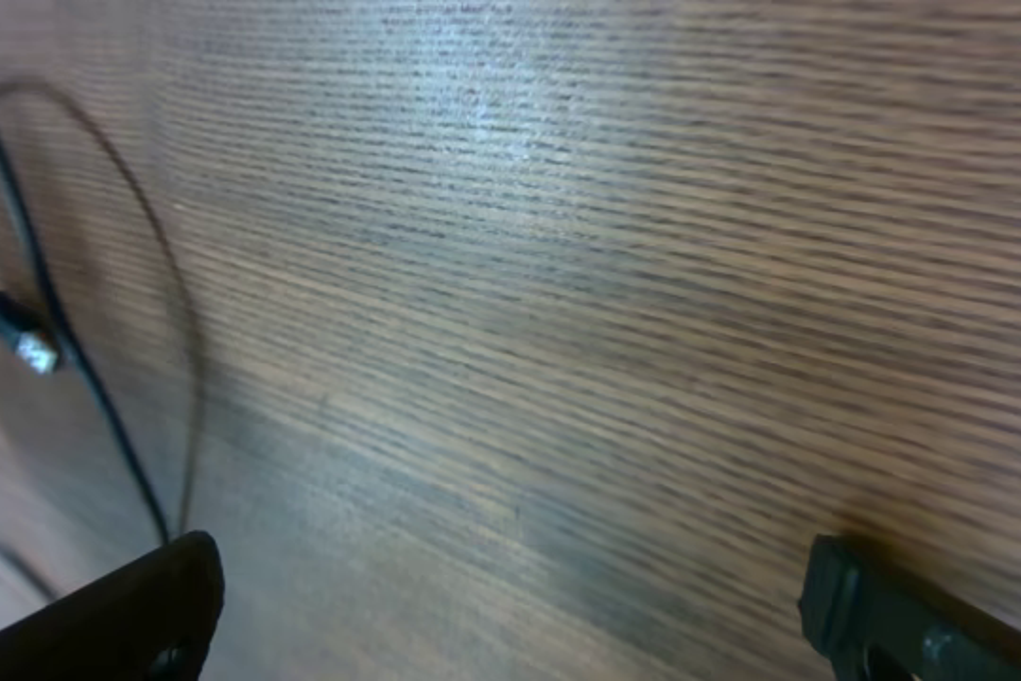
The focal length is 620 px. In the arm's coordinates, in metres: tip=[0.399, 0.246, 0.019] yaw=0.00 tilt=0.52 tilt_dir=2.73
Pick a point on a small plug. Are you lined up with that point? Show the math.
Small plug: at (10, 318)
Spot straight below the gripper: (590, 490)
Error right in the image ≈ -0.211 m
Error up in the image ≈ 0.014 m
Image right, in the arm's axes = (cos(yaw), sin(yaw)) = (cos(0.00), sin(0.00)) = (1.000, 0.000)
Image up, in the arm's axes = (-sin(yaw), cos(yaw)) = (0.000, 1.000)
Move = error right * image right + error up * image up = -0.211 * (1.000, 0.000) + 0.014 * (0.000, 1.000) = (-0.211, 0.014) m
Target = tip + move = (0.399, 0.246) + (-0.211, 0.014) = (0.188, 0.260) m
Distance to move = sqrt((-0.211)^2 + 0.014^2) = 0.211 m
Lined up (within 0.02 m)? 0.211 >= 0.02, so no
